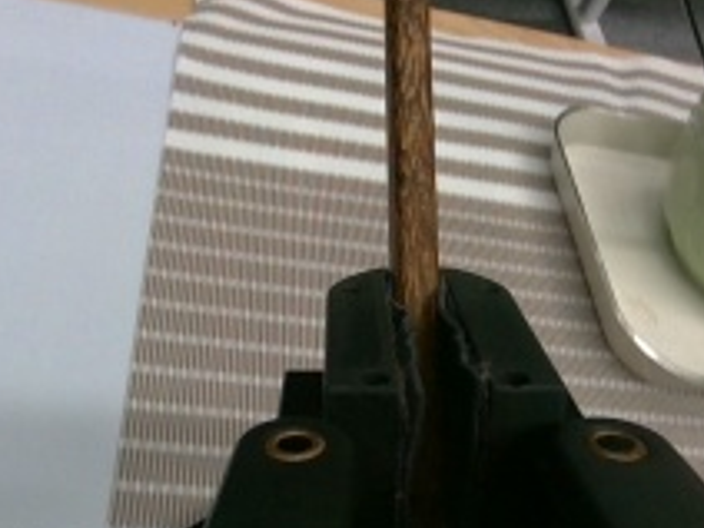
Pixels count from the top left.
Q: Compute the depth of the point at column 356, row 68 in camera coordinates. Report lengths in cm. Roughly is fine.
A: Approximately 35cm.
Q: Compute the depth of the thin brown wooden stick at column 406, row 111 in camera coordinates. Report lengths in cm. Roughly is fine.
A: Approximately 11cm.
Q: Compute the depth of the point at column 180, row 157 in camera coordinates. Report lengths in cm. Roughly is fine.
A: Approximately 28cm.
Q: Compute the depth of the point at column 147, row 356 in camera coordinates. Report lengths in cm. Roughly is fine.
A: Approximately 22cm.
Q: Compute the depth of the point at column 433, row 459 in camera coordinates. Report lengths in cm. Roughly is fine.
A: Approximately 9cm.
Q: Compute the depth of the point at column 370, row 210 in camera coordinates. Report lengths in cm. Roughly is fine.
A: Approximately 29cm.
